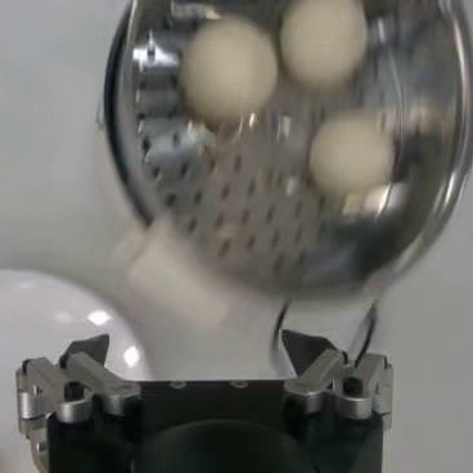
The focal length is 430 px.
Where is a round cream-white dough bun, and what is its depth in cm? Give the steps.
Location: (229, 72)
Opposite edges: (181, 70), (276, 70)
Span in the image = 276 - 181 = 95 px
Real span: about 7.3 cm
Depth = focal length * real span / span in the image = 430 * 7.3 / 95 = 33.0 cm
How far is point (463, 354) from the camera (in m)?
0.643
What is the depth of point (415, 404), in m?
0.620
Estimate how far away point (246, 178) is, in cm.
36.3
